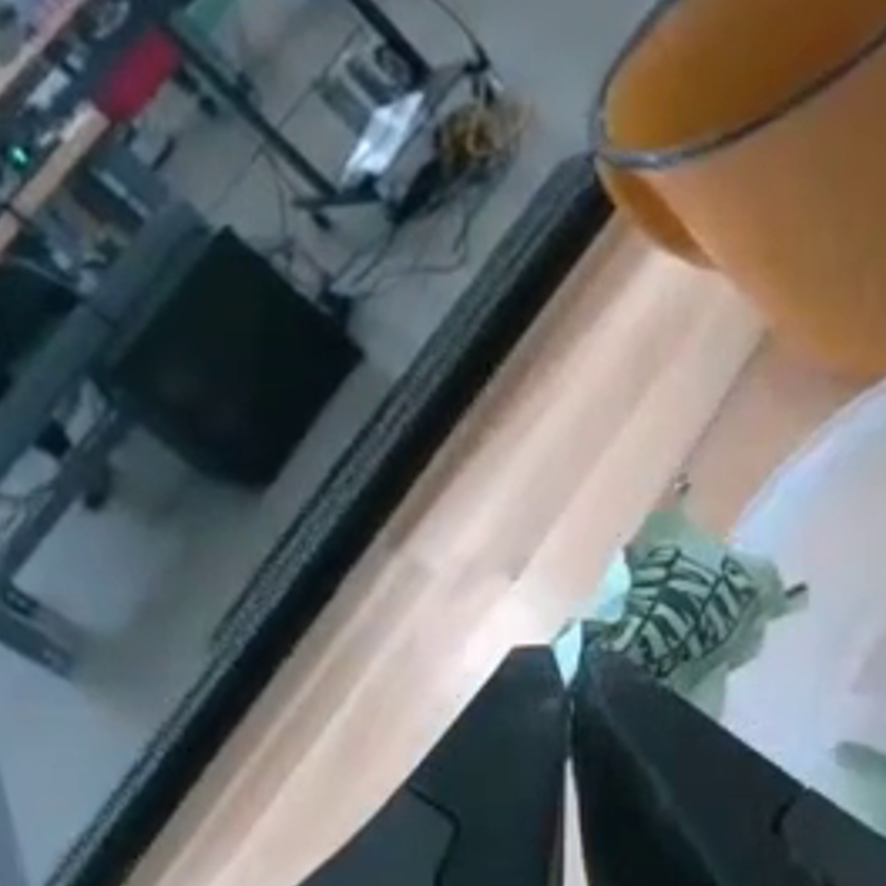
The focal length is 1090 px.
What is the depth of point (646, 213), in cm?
33.9
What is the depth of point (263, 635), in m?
0.430
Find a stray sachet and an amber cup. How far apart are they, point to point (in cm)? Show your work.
Stray sachet: pixel (686, 602), depth: about 13.0 cm
Amber cup: pixel (850, 145), depth: about 23.9 cm
Offset in the image plane: about 10.8 cm
Depth offset = 23.9 - 13.0 = 10.9 cm
Straight-line distance = sqrt(offset in the image plane^2 + depth offset^2) = sqrt(10.8^2 + 10.9^2) = 15.3 cm
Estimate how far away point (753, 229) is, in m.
0.265
